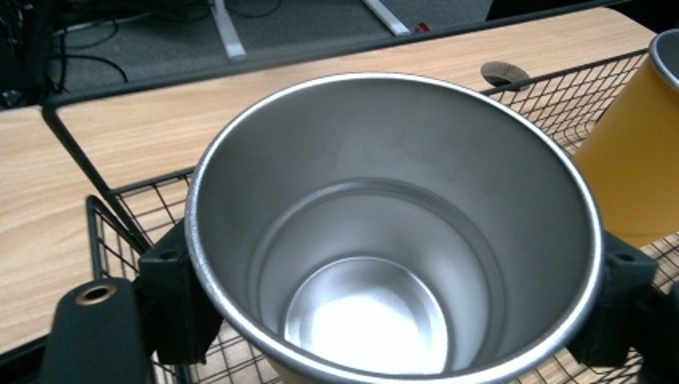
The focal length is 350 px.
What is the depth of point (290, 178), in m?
0.096
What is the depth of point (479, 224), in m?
0.096
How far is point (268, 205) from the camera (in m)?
0.093
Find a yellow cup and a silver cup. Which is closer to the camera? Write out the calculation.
Yellow cup: at (625, 159), depth ≈ 16.9 cm
Silver cup: at (394, 232), depth ≈ 12.5 cm
Compare the depths: 12.5 < 16.9
Closer: silver cup
